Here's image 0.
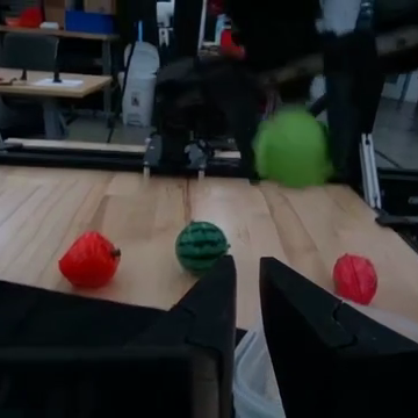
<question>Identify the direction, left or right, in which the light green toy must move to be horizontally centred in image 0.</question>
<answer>left</answer>
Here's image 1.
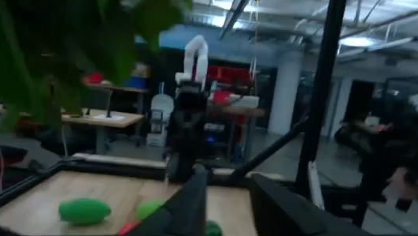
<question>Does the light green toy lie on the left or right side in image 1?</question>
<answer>left</answer>
